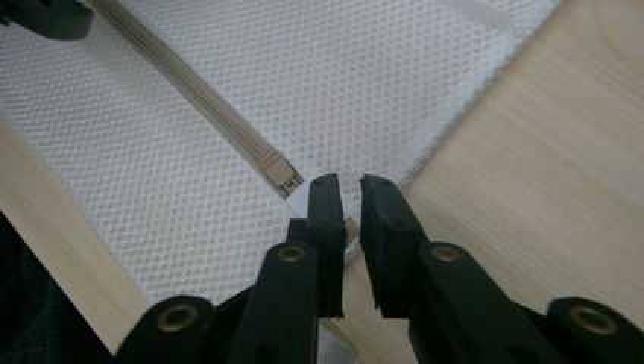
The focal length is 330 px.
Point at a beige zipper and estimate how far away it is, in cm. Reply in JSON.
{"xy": [260, 155], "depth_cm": 15.1}
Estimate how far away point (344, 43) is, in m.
0.158
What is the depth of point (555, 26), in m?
0.147
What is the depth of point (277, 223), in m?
0.136
